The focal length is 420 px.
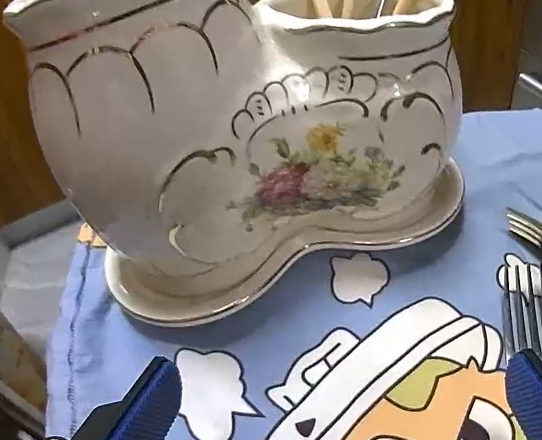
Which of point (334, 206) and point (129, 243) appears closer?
point (129, 243)

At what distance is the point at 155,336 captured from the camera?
18.9 cm

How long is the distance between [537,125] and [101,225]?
0.289 m

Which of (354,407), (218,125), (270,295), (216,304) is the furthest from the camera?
(270,295)

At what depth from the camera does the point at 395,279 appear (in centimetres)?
19.3

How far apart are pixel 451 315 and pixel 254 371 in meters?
0.090

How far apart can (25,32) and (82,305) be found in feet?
0.465

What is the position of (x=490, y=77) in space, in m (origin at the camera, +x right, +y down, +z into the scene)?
(0.399, -0.277, 0.686)

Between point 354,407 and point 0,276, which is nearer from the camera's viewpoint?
point 354,407

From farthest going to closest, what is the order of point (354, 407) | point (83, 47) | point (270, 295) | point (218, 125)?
point (270, 295)
point (354, 407)
point (218, 125)
point (83, 47)

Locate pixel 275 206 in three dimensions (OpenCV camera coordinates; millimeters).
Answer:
(2, -5, 164)

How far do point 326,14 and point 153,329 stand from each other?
0.165m

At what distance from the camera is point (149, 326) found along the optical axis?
0.193 metres

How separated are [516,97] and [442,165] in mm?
599

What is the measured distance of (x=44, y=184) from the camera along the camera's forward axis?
1034mm

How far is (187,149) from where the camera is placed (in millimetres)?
126

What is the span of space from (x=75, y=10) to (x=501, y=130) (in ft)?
0.879

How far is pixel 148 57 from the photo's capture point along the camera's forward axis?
110mm

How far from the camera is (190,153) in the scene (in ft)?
0.416

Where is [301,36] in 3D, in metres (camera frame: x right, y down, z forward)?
(0.008, -0.062, 0.134)

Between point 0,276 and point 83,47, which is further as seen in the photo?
point 0,276

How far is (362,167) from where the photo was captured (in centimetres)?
15.5

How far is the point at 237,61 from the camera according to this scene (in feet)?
0.413
